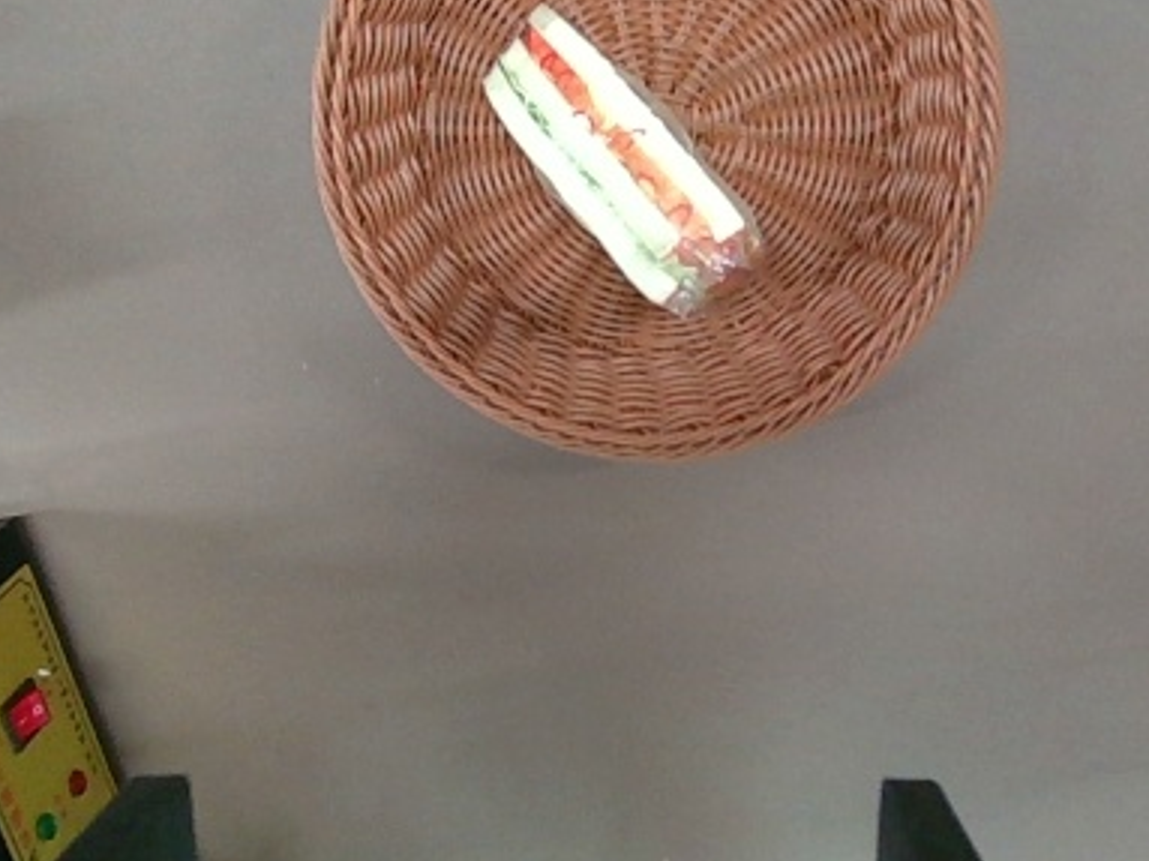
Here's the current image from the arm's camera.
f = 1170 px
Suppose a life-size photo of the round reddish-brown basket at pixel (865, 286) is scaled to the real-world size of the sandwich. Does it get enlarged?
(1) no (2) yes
1
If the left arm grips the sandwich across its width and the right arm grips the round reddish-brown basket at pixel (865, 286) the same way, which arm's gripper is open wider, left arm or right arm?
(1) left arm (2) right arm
2
